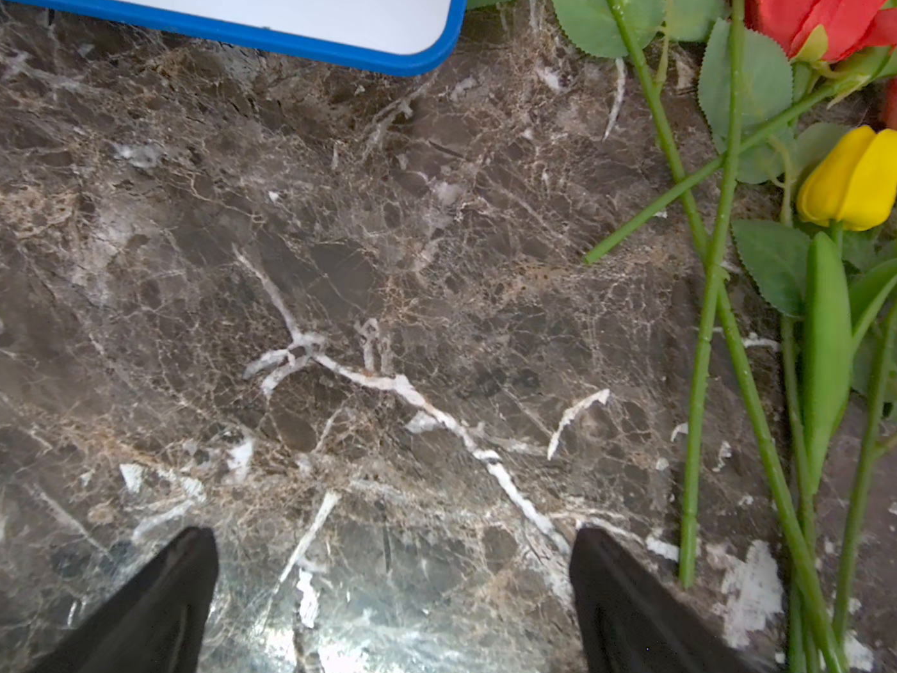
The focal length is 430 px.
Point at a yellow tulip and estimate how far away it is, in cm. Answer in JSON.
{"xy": [848, 191], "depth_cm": 20.3}
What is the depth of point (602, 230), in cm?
21.1
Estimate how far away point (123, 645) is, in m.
0.06
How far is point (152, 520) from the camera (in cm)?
16.2
